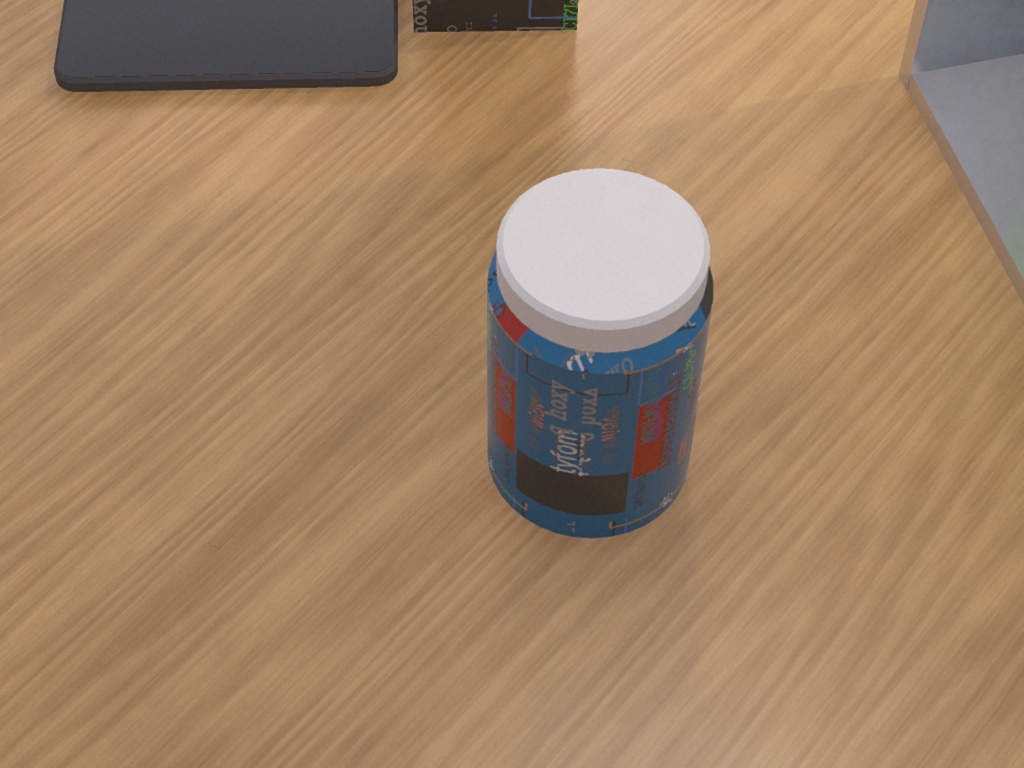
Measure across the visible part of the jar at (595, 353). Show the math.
Actual size ≈ 7.0 cm
Endpoints: (487, 353), (704, 353)
Size in pixels = 704 - 487 = 217 px
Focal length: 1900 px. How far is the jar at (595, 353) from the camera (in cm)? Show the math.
Depth = focal length · actual size / size in pixels = 1900 · 7.0 / 217 = 61.3 cm
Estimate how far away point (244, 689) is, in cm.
63.1
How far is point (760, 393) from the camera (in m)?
0.707
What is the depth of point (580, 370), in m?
0.586
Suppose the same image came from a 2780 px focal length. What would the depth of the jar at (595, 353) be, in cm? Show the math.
Depth = focal length · actual size / size in pixels = 2780 · 7.0 / 217 = 89.7 cm
